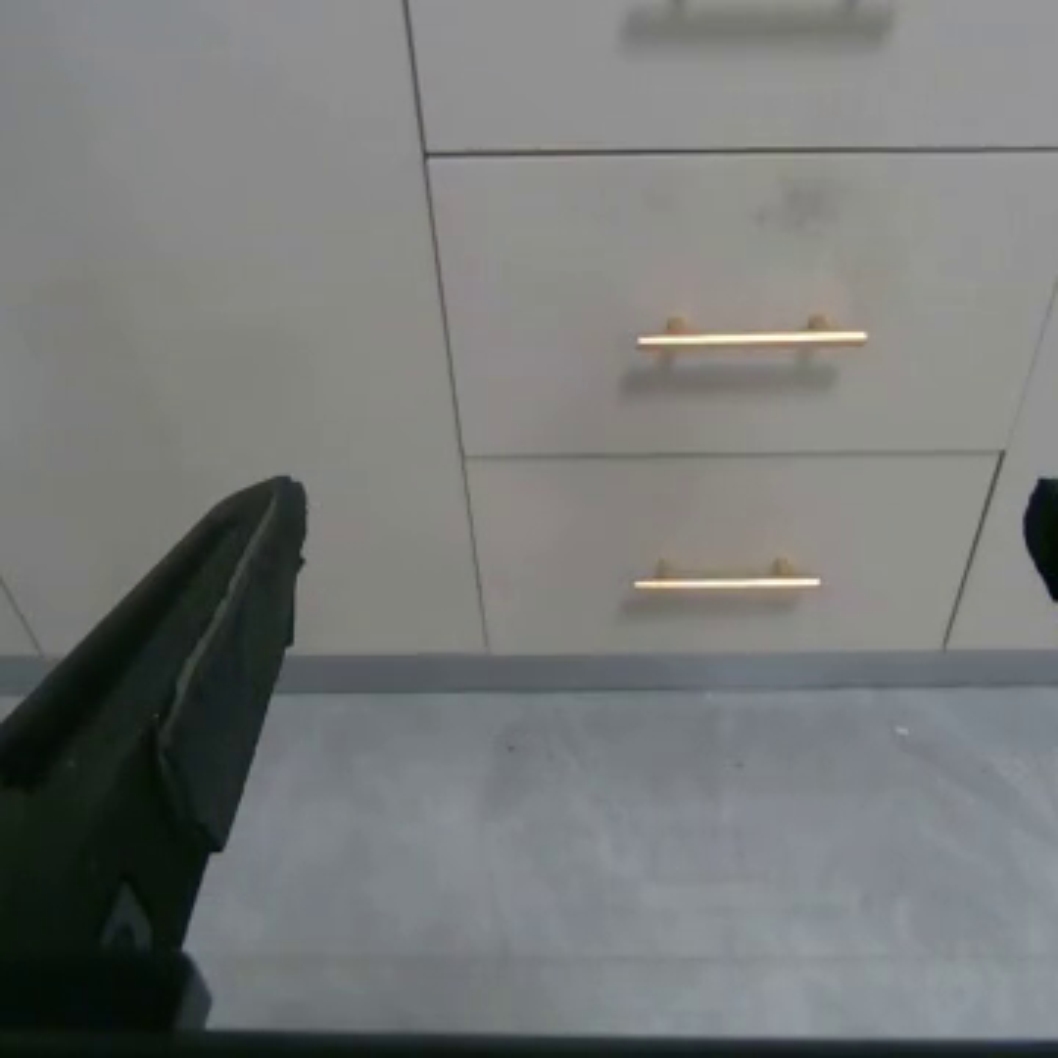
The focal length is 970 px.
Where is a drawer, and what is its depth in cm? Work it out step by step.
Location: (862, 518)
Edge pixels: (481, 556), (969, 552)
Size in the image = √((969 - 481)² + (556 - 552)²) = 488 px
True size ≈ 41.3 cm
Distance from the camera = focal length · true size / size in the image = 970 · 41.3 / 488 = 82.1 cm
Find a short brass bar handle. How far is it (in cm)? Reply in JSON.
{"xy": [824, 336], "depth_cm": 66.2}
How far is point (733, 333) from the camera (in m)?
0.67
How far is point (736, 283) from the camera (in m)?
0.64
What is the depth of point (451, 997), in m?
0.70
